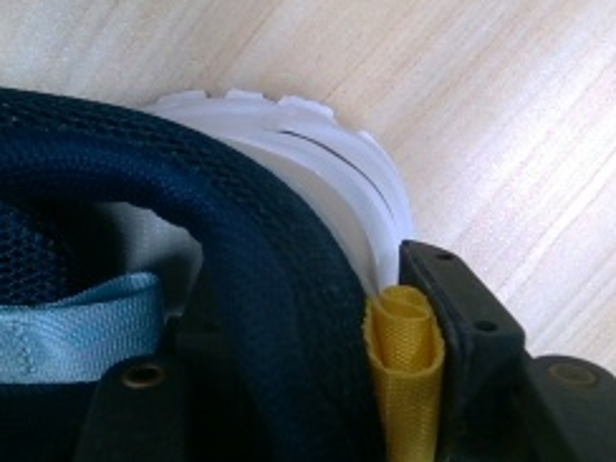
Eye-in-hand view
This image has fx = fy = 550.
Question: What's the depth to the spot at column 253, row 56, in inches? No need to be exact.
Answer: Approximately 6 inches

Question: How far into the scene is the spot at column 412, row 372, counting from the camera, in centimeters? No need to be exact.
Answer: Approximately 8 centimeters

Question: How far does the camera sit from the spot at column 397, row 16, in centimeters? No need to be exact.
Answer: Approximately 15 centimeters

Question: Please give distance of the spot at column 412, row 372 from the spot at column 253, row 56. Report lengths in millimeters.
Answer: Approximately 101 millimeters

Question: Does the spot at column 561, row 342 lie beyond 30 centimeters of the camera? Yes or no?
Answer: No

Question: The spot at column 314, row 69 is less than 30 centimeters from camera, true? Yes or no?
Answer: Yes

